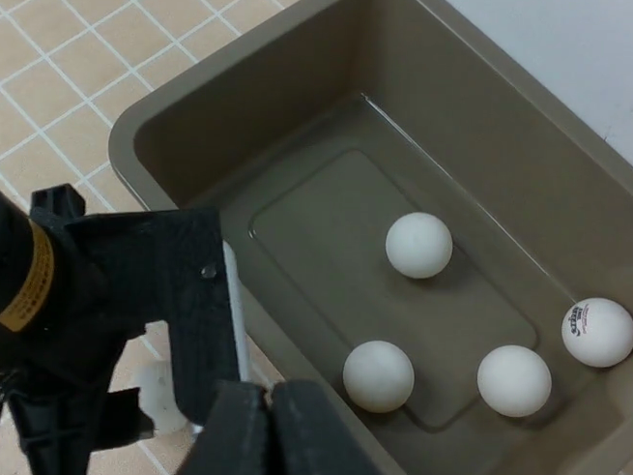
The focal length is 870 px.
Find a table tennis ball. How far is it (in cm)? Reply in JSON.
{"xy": [417, 240], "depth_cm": 53.0}
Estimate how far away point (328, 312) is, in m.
0.537
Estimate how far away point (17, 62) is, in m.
0.611
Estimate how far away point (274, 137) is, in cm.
58.5
